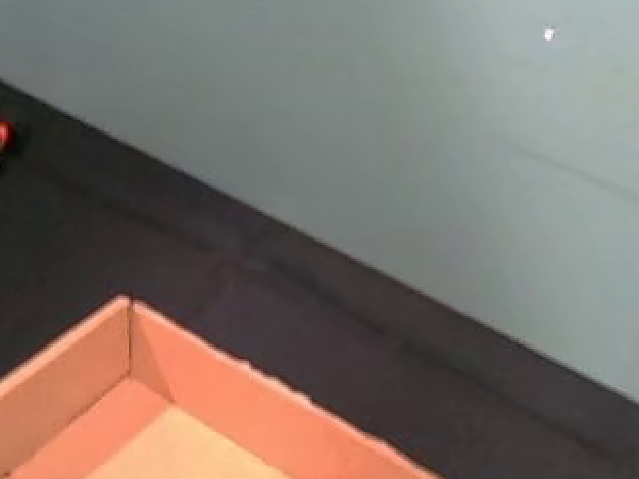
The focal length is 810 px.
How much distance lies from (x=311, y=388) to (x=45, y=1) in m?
0.666

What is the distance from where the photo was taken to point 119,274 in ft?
1.217

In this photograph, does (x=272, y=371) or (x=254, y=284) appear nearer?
(x=272, y=371)

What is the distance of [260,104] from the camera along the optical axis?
75.3cm

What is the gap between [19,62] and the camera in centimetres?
92.1

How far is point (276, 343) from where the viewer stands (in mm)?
354

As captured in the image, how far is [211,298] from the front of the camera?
1.210 ft

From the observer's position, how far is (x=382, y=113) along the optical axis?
0.686 metres

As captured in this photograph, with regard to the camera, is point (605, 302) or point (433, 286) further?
point (433, 286)

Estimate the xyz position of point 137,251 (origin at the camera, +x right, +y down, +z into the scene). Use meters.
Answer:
(-0.088, 0.006, 0.385)

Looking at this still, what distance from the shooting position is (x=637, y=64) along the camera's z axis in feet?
1.846

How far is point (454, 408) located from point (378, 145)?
1.288ft

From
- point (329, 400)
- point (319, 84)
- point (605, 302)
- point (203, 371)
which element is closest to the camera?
point (203, 371)

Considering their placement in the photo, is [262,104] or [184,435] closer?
[184,435]

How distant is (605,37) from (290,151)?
0.296 m

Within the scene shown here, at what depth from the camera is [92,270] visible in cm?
37.1

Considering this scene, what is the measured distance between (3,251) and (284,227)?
0.141m

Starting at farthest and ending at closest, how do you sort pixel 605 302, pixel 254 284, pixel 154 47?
pixel 154 47 > pixel 605 302 > pixel 254 284

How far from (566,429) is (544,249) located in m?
0.338

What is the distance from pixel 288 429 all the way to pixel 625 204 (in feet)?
1.347

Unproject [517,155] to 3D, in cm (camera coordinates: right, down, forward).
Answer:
(15.0, -6.3, 63.8)

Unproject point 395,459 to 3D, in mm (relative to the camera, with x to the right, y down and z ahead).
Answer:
(25, 74, 266)

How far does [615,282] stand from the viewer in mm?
643
